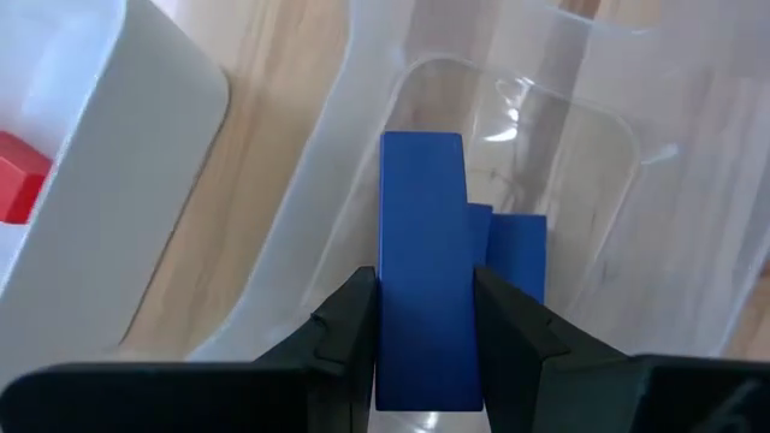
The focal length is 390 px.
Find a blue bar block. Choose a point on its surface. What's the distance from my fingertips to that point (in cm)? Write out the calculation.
Where the fingertips would meet: at (423, 288), depth ≈ 11.0 cm
Blue bar block: at (426, 356), depth ≈ 9.0 cm
Ahead = object depth − fingertip depth = 9.0 − 11.0 = -2.0 cm
Right of the fingertips ≈ -0.1 cm
Down from the fingertips ≈ 1.2 cm
Distance = √(ahead² + right² + down²) = √((-2.0)² + (-0.1)² + 1.2²) = 2.3 cm
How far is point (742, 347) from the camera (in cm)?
17.0
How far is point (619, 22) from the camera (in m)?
0.184
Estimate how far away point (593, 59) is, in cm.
18.5
